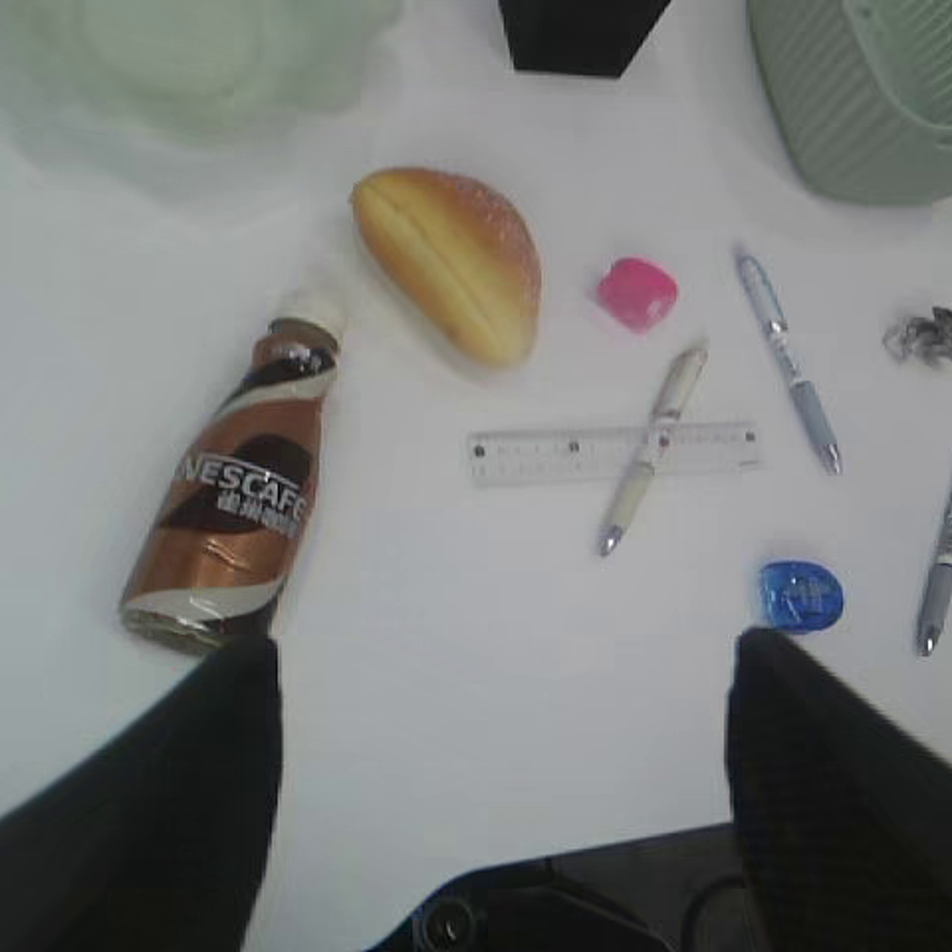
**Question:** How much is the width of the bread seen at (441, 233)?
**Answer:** Roughly 6.4 centimetres

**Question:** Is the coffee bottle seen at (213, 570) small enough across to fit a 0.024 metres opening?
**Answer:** No

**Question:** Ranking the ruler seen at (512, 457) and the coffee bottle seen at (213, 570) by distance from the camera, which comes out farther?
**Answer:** The ruler

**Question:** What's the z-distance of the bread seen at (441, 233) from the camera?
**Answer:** Roughly 45.3 centimetres

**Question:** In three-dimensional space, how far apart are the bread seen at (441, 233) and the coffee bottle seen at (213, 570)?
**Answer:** Roughly 18.8 centimetres

